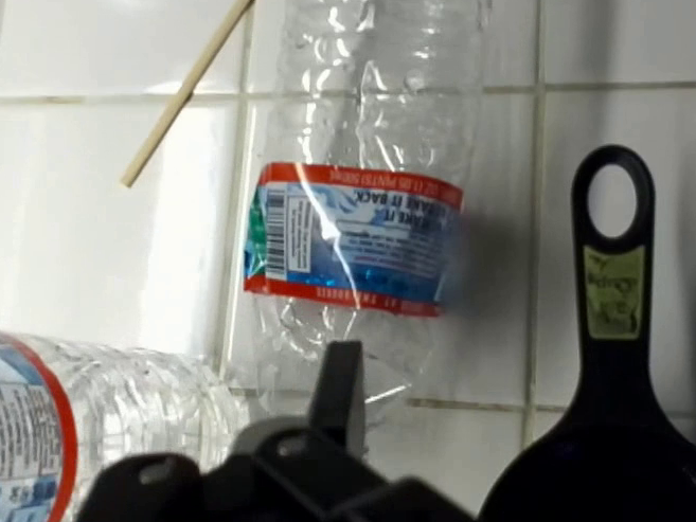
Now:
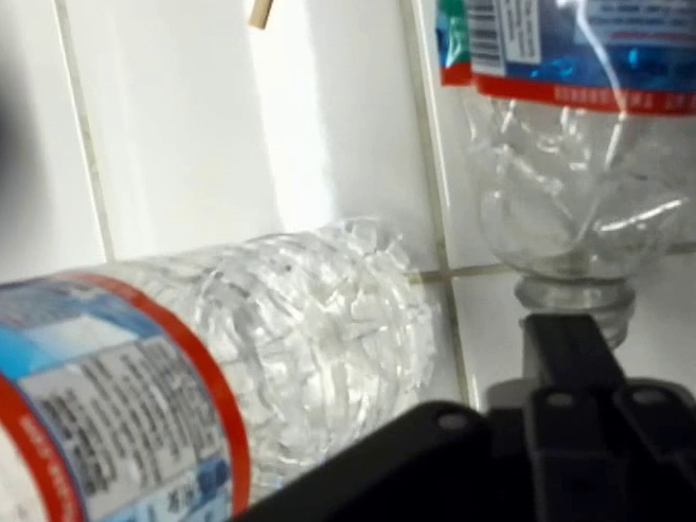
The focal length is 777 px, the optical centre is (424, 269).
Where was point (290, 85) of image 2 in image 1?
[139, 230]
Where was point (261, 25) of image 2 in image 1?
[128, 185]
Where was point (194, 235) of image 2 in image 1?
[30, 327]
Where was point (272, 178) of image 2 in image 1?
[106, 295]
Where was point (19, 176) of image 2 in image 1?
out of view
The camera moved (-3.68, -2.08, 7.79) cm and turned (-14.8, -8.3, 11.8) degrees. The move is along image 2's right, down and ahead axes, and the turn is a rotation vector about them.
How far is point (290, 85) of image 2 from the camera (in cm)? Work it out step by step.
Match in image 1: (139, 230)
Lens distortion: small
Corrected for the turn = (139, 230) rotated by (14.8, 8.3, -11.8) degrees = (230, 78)
Parallax in x = 230 - 290 = -60 px
Pixels from centre = 230 - 424 = -194 px
Depth = (focal length * move right - pixels from centre * move ahead) / parallax = (777 * (-3.68) - (-194) * 7.79) / (-60) = (-2859.36 - (-1511.26)) / (-60) = -1348.1 / (-60) = 22.5 cm
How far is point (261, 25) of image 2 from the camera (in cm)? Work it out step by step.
Match in image 1: (128, 185)
Lens distortion: small
Corrected for the turn = (128, 185) rotated by (14.8, 8.3, -11.8) degrees = (207, 35)
Parallax in x = 207 - 261 = -54 px
Pixels from centre = 207 - 424 = -217 px
Depth = (focal length * move right - pixels from centre * move ahead) / parallax = (777 * (-3.68) - (-217) * 7.79) / (-54) = (-2859.36 - (-1690.43)) / (-54) = -1168.93 / (-54) = 21.6 cm
